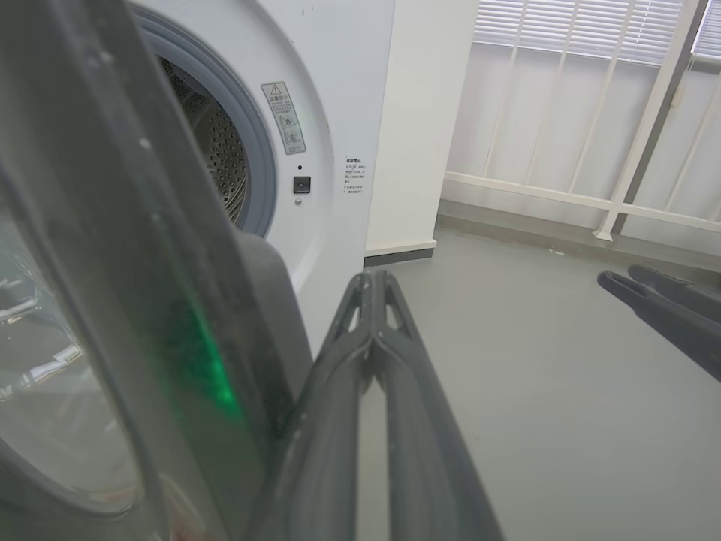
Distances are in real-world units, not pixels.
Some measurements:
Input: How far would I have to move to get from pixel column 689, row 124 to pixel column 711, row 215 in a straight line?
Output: approximately 0.44 meters
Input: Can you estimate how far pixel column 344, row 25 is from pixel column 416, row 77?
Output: approximately 0.79 meters
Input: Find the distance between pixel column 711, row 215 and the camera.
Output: approximately 1.55 meters
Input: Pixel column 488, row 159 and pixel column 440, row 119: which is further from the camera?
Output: pixel column 488, row 159
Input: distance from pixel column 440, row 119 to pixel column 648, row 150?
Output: approximately 1.09 meters
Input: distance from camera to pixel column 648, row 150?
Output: approximately 1.54 meters
